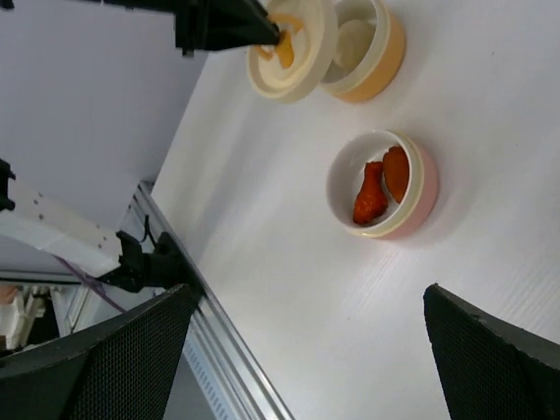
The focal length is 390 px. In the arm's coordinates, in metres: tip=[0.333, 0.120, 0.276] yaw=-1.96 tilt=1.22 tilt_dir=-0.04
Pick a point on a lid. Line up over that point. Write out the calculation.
Lid: pixel (285, 71)
Where the gripper would land: (508, 308)
Offset right in the image: about -0.150 m
Offset up in the image: about 0.234 m
Image right, in the arm's axes = (cos(yaw), sin(yaw)) = (cos(-1.96), sin(-1.96)) = (-0.379, -0.925)
Image up, in the arm's axes = (-sin(yaw), cos(yaw)) = (0.925, -0.379)
Move = offset right * image right + offset up * image up = -0.150 * (-0.379, -0.925) + 0.234 * (0.925, -0.379) = (0.273, 0.050) m
New position = tip + move = (0.333, 0.120) + (0.273, 0.050) = (0.606, 0.170) m
Distance to move = sqrt(0.273^2 + 0.050^2) = 0.278 m
Lined up already (within 0.02 m)? 0.278 >= 0.02, so no
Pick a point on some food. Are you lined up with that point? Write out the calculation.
Food: pixel (370, 204)
Where the gripper would land: (508, 308)
Offset right in the image: about -0.115 m
Offset up in the image: about 0.109 m
Image right, in the arm's axes = (cos(yaw), sin(yaw)) = (cos(-1.96), sin(-1.96)) = (-0.379, -0.925)
Image up, in the arm's axes = (-sin(yaw), cos(yaw)) = (0.925, -0.379)
Move = offset right * image right + offset up * image up = -0.115 * (-0.379, -0.925) + 0.109 * (0.925, -0.379) = (0.144, 0.065) m
New position = tip + move = (0.333, 0.120) + (0.144, 0.065) = (0.477, 0.185) m
Distance to move = sqrt(0.144^2 + 0.065^2) = 0.158 m
Lined up (within 0.02 m)? 0.158 >= 0.02, so no
